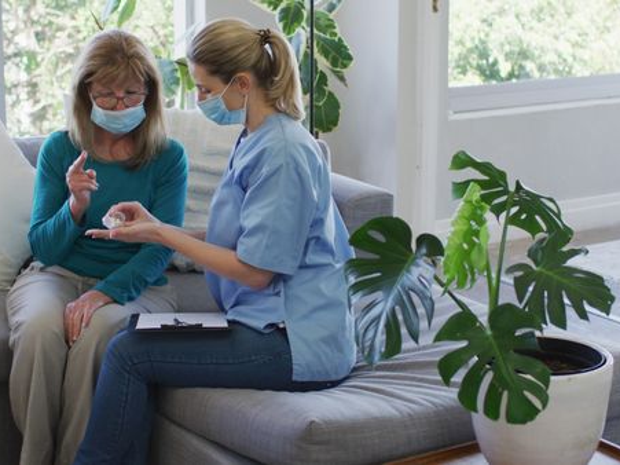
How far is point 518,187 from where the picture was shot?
2380mm

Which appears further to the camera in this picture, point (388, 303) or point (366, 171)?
point (366, 171)

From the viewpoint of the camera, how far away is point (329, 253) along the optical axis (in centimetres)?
275

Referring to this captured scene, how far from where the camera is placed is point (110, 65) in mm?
3022

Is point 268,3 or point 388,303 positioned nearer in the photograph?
point 388,303

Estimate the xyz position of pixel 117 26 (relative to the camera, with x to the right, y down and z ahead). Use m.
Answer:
(-0.71, -0.75, 4.58)

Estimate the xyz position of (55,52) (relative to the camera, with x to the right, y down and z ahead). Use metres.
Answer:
(-0.95, -0.67, 4.64)

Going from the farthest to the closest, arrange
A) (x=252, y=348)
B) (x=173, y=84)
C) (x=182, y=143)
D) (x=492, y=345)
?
(x=173, y=84) > (x=182, y=143) > (x=252, y=348) > (x=492, y=345)

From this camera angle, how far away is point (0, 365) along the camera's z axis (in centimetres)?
299

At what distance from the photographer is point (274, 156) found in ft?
8.71

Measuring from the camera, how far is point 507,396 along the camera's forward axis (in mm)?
2156

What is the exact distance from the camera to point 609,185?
6.03 metres

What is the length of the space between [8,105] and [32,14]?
1.13ft

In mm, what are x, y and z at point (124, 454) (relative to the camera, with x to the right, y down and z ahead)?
(-400, 478, 2688)

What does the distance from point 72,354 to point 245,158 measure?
632 mm

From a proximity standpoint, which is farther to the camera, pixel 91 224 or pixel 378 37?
pixel 378 37

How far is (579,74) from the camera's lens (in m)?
5.81

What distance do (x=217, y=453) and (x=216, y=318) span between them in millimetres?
311

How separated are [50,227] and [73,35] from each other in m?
1.74

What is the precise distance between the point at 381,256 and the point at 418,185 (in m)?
2.77

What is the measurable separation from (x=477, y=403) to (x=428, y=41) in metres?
2.87

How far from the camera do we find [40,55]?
4.60 metres

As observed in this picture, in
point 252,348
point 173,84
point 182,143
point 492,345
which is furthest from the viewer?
point 173,84
